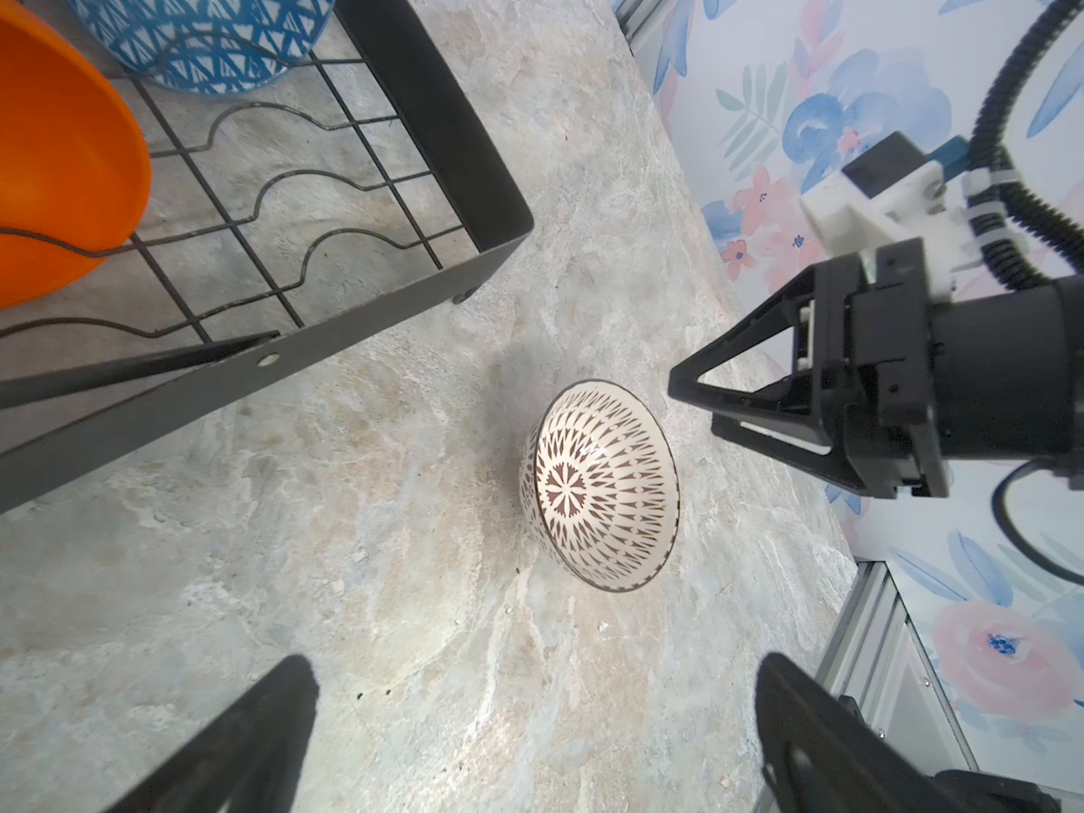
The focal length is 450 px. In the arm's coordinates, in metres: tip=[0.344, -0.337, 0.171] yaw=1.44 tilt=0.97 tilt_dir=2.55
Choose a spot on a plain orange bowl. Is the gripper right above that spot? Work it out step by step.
Plain orange bowl: pixel (20, 142)
Going straight down, the gripper lands at: (347, 640)
Offset right in the picture ≈ -0.138 m
Offset up in the picture ≈ 0.147 m
Picture right, in the arm's axes = (cos(yaw), sin(yaw)) = (cos(1.44), sin(1.44)) = (0.130, 0.991)
Picture up, in the arm's axes = (-sin(yaw), cos(yaw)) = (-0.991, 0.130)
Move = offset right × picture right + offset up × picture up = -0.138 × (0.130, 0.991) + 0.147 × (-0.991, 0.130) = (-0.164, -0.118) m
Target = tip + move = (0.344, -0.337) + (-0.164, -0.118) = (0.180, -0.455) m
Distance to move = √((-0.164)² + (-0.118)²) = 0.202 m
Lined up (within 0.02 m)? 0.202 ≥ 0.02, so no
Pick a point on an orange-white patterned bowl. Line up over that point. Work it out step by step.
Orange-white patterned bowl: pixel (598, 475)
Going straight down, the gripper lands at: (347, 640)
Offset right in the picture ≈ 0.145 m
Offset up in the picture ≈ 0.091 m
Picture right, in the arm's axes = (cos(yaw), sin(yaw)) = (cos(1.44), sin(1.44)) = (0.130, 0.991)
Picture up, in the arm's axes = (-sin(yaw), cos(yaw)) = (-0.991, 0.130)
Move = offset right × picture right + offset up × picture up = 0.145 × (0.130, 0.991) + 0.091 × (-0.991, 0.130) = (-0.071, 0.156) m
Target = tip + move = (0.344, -0.337) + (-0.071, 0.156) = (0.273, -0.181) m
Distance to move = √((-0.071)² + 0.156²) = 0.171 m
Lined up before moving (within 0.02 m)? 0.171 ≥ 0.02, so no
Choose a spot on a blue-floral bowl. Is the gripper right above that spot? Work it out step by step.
Blue-floral bowl: pixel (205, 46)
Going straight down, the gripper lands at: (347, 640)
Offset right in the picture ≈ -0.112 m
Offset up in the picture ≈ 0.262 m
Picture right, in the arm's axes = (cos(yaw), sin(yaw)) = (cos(1.44), sin(1.44)) = (0.130, 0.991)
Picture up, in the arm's axes = (-sin(yaw), cos(yaw)) = (-0.991, 0.130)
Move = offset right × picture right + offset up × picture up = -0.112 × (0.130, 0.991) + 0.262 × (-0.991, 0.130) = (-0.274, -0.077) m
Target = tip + move = (0.344, -0.337) + (-0.274, -0.077) = (0.070, -0.414) m
Distance to move = √((-0.274)² + (-0.077)²) = 0.285 m
Lined up (within 0.02 m)? 0.285 ≥ 0.02, so no
